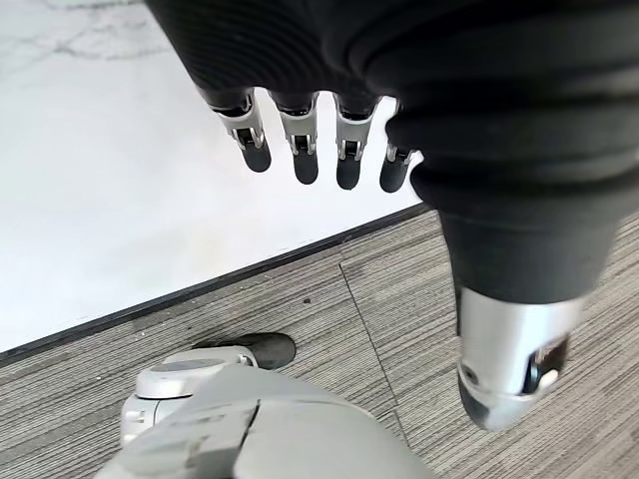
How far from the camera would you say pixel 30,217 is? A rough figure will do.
32 cm
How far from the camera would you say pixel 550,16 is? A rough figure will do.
4 cm
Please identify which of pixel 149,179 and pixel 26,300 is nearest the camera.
Pixel 149,179
